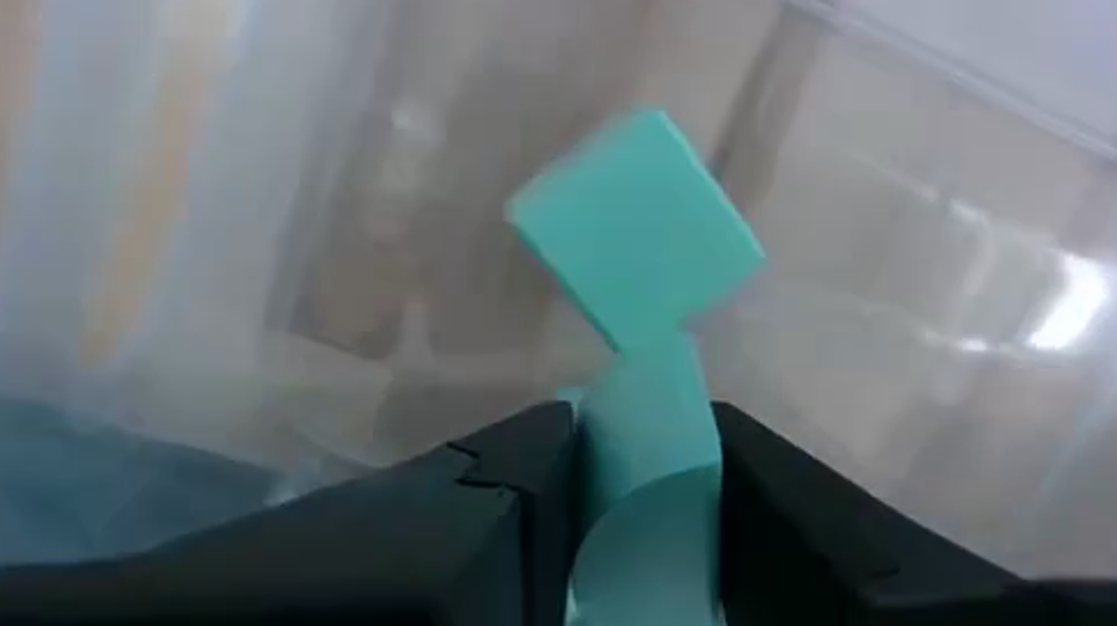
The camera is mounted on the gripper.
1. Can you estimate how wide the cyan block at <627, 219> actually is?
Roughly 2.8 cm
2. Guess how far the cyan block at <627, 219> is from the lens.
Roughly 11.5 cm
